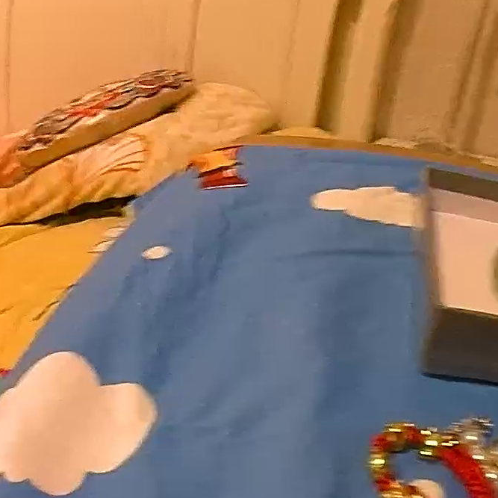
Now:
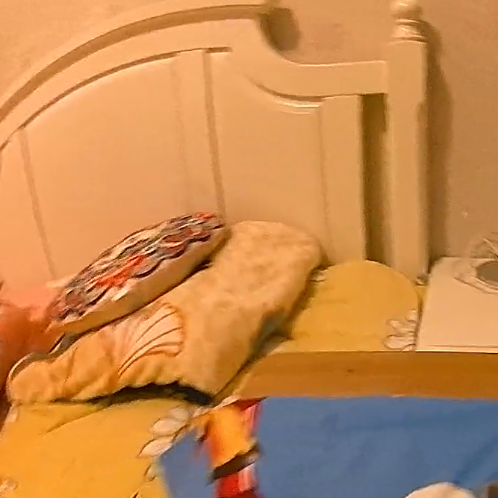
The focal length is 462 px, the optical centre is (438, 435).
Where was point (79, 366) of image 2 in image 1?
[38, 188]
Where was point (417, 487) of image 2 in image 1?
[367, 186]
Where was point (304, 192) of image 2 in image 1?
[270, 64]
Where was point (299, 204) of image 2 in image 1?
[262, 74]
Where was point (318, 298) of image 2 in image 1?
hidden
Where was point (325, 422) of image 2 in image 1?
[296, 155]
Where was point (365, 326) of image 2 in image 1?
hidden
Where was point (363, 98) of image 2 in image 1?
out of view
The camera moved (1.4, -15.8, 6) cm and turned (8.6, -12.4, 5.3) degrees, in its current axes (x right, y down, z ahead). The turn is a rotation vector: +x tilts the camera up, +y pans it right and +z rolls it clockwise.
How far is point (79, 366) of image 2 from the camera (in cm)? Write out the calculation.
Match in image 1: (38, 188)
Lens distortion: too large to triangulate
Depth ≈ 59.1 cm
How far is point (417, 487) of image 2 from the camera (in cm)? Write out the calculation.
Match in image 1: (367, 186)
Lens distortion: too large to triangulate
Depth ≈ 26.0 cm
